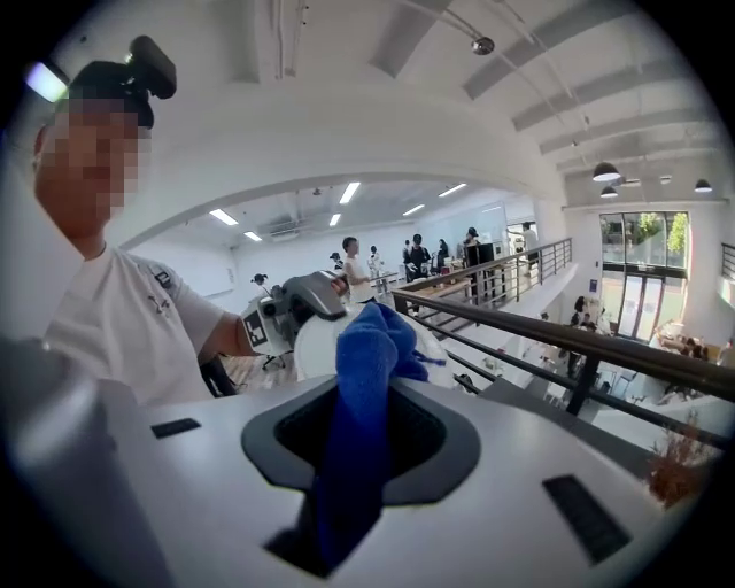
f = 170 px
Operator: Please verify whether the lens is less than 6 inches from the cloth at (x=361, y=378). Return a boolean.
Robot: True
Operator: camera to the point at (x=302, y=387) distance pls
Robot: The camera is 3.2 inches from the point at (x=302, y=387).
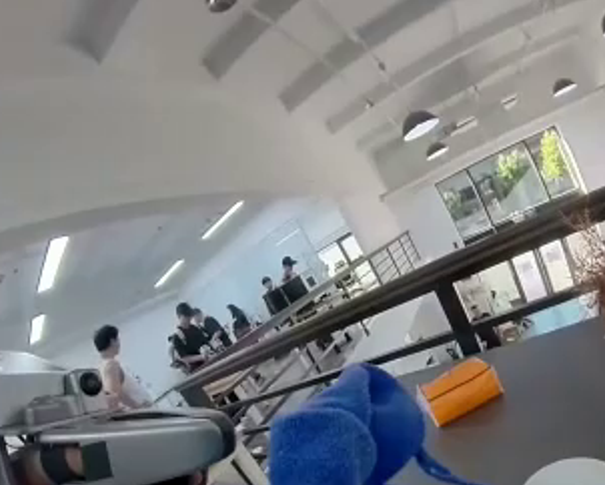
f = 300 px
Operator: Please verify whether the lens is less than 1.2 inches from the cloth at (x=341, y=435). Return a boolean.
Robot: False
Operator: camera to the point at (x=73, y=153) distance pls
Robot: The camera is 70.4 inches from the point at (x=73, y=153).
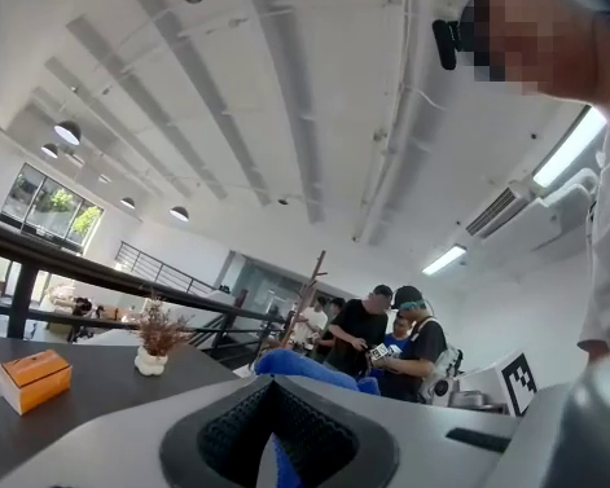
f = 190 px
Operator: Please verify whether the lens is less than 15 inches from the point at (x=167, y=338). Return a boolean.
Robot: False
Operator: camera to the blue cloth at (x=308, y=369) distance pls
Robot: The camera is 5.5 inches from the blue cloth at (x=308, y=369).
